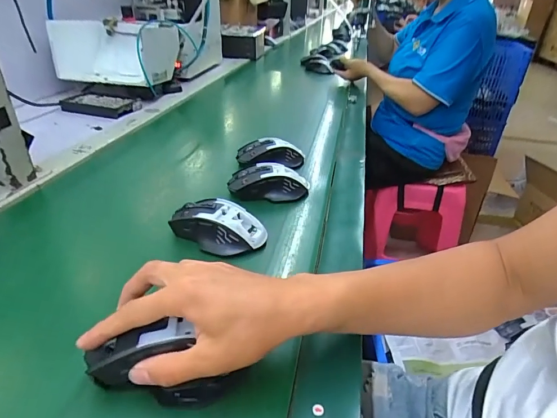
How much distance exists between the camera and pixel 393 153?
1.12 m

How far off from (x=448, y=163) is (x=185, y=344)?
1.11 metres

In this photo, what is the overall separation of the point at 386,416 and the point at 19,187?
556mm

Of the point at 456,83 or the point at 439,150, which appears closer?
the point at 456,83

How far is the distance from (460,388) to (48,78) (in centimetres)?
101.1

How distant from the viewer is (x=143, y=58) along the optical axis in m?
0.84

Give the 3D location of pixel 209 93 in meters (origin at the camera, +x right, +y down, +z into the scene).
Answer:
(-0.205, -0.351, 1.149)

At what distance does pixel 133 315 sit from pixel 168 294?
1.15 inches

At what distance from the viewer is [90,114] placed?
32.78 inches

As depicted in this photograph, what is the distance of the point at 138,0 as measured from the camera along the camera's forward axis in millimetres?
1062

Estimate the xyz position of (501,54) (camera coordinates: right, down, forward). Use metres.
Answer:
(1.173, -0.813, 1.860)

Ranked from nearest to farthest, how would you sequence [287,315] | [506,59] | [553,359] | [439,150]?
1. [287,315]
2. [553,359]
3. [439,150]
4. [506,59]

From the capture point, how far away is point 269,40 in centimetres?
172.8

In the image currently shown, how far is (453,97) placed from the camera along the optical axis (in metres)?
0.98

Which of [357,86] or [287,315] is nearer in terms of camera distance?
[287,315]

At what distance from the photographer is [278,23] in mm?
1999

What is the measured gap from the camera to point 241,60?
1.46 metres

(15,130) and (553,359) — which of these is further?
(15,130)

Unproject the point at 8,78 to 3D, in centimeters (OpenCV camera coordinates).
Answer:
(-60.4, -29.5, 89.4)

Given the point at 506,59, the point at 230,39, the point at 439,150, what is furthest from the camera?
the point at 506,59

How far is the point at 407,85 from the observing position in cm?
100.6

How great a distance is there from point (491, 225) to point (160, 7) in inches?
66.15

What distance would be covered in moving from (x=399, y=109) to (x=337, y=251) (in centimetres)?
81.8
